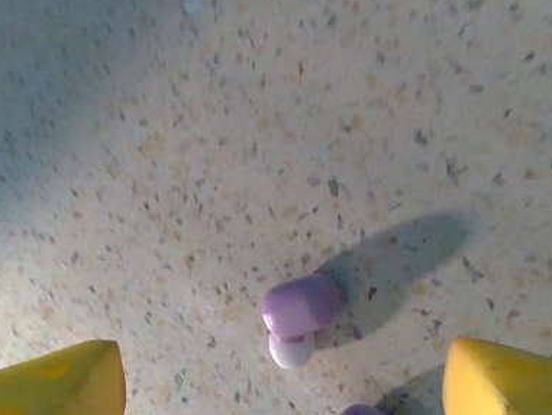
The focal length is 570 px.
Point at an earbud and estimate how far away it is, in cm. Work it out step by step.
Position in the image: (299, 305)
Endpoints: (270, 331), (342, 309)
Apparent size = sqrt((342 - 270)^2 + (331 - 309)^2) = 75 px
Physical size: about 2.0 cm
Depth = focal length * physical size / apparent size = 570 * 2.0 / 75 = 15.2 cm
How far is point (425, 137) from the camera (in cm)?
14.3
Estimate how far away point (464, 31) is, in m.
0.140
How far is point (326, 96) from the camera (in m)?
0.155
